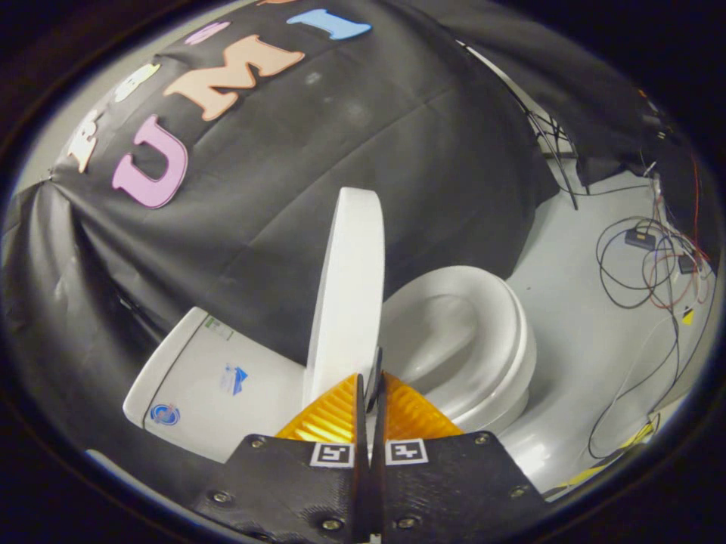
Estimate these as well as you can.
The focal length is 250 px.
is the tank near (212, 378) behind the spot at pixel (277, 245) depth-wise
Return a boolean.
False
is the spot at pixel (179, 311) behind the spot at pixel (574, 325) depth-wise
Return a boolean.
True
Need depth of the spot at pixel (342, 122) from the camera. Give it in centimetres. Digits only.
55.6
depth of the spot at pixel (166, 248)
Give it in centimetres. Digits only.
63.2
is the spot at pixel (284, 178) further away than 30 centimeters from cam
Return a boolean.
True
From this vantage point, how far off is the spot at pixel (373, 181)? Give it in centimetres. Digits only.
63.5
How far is the tank near (212, 378) from the spot at pixel (342, 122)? Give it in centimetres. Digits only.
74.9
